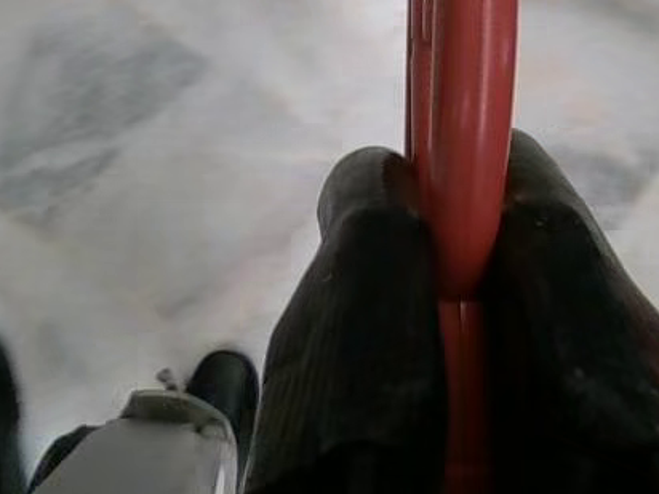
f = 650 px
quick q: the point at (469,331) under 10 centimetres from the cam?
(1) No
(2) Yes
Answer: (2)
